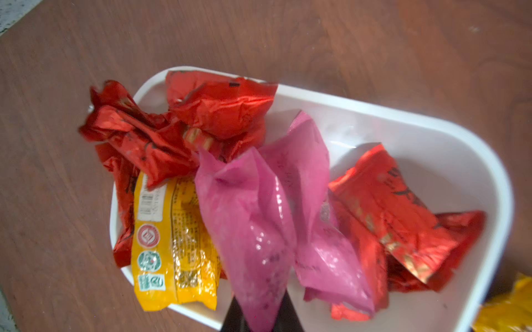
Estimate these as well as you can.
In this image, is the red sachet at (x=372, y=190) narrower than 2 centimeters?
no

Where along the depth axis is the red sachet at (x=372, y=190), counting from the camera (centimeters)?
15

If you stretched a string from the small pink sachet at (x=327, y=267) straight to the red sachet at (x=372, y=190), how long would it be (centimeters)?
7

